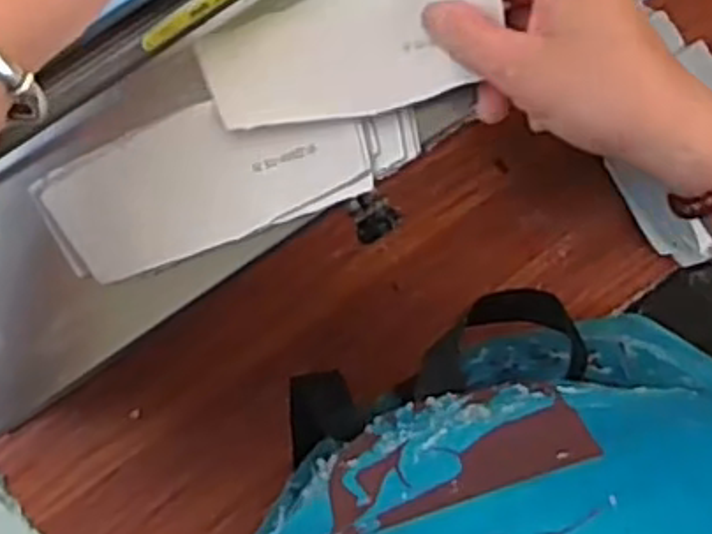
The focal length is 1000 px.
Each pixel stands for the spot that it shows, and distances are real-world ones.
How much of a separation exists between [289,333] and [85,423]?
14.1 cm

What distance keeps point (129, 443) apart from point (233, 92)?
308mm

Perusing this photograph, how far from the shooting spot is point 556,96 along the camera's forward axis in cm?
37.6

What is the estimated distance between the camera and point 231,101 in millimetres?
427

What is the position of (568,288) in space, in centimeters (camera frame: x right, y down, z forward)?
(13.9, 1.4, 65.3)

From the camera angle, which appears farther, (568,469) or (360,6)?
(360,6)

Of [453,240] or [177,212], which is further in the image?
[453,240]

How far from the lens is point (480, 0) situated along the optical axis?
0.405 meters

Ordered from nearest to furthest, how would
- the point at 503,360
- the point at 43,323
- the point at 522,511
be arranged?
the point at 522,511
the point at 43,323
the point at 503,360

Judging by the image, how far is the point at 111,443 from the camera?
65.4 cm

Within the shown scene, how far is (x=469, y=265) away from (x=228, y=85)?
10.49 inches

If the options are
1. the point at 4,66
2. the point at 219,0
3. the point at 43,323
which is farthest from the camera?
the point at 43,323

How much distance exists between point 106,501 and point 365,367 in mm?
184

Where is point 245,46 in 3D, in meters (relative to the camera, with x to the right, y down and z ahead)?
(-0.047, -0.095, 0.429)

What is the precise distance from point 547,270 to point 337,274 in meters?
0.136

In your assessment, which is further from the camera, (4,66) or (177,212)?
(177,212)

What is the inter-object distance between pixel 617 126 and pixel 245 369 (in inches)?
13.65

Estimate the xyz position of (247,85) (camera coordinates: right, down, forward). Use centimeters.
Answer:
(-4.6, -7.8, 42.7)

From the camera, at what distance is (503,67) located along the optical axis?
380mm

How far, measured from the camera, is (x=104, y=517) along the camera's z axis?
65.6cm

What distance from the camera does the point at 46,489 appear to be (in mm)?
656

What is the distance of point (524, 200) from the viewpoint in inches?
25.38

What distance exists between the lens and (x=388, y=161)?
43.6 centimetres
